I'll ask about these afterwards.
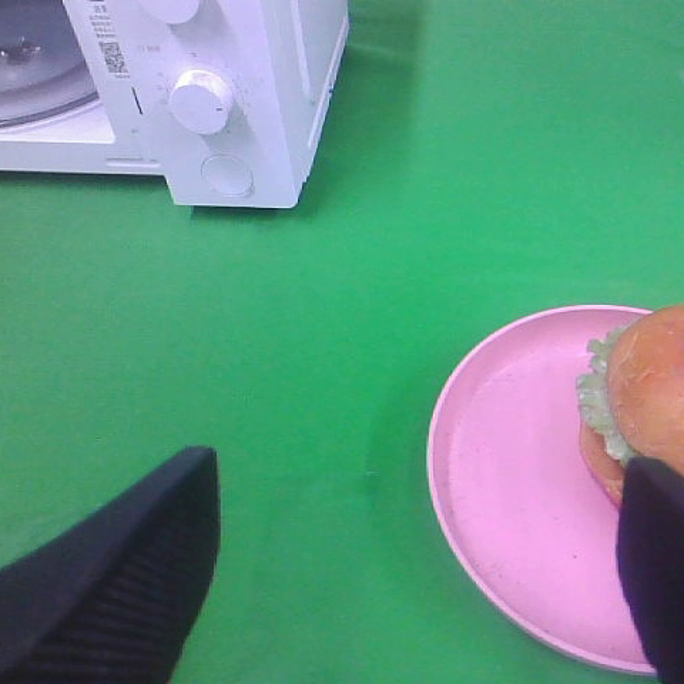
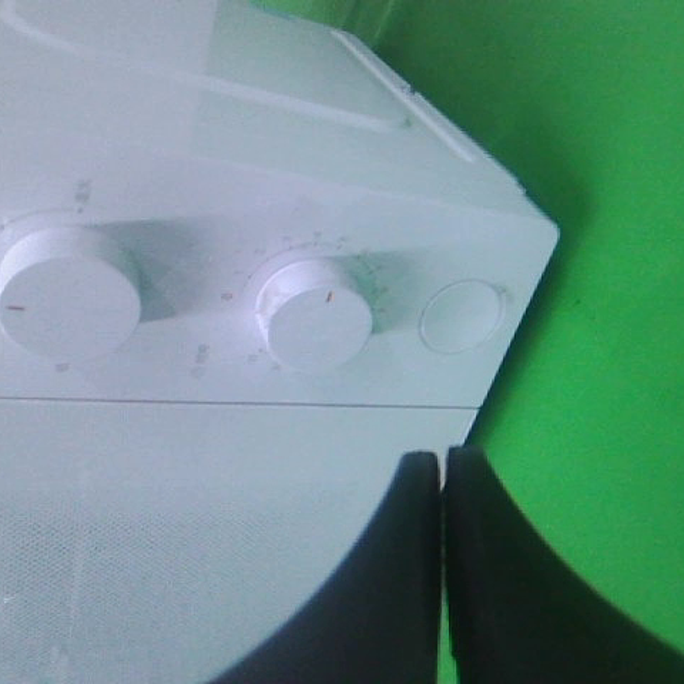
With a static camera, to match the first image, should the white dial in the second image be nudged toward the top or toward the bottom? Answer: Toward the top
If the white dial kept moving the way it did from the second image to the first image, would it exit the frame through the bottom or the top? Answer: The top
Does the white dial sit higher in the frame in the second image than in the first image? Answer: No
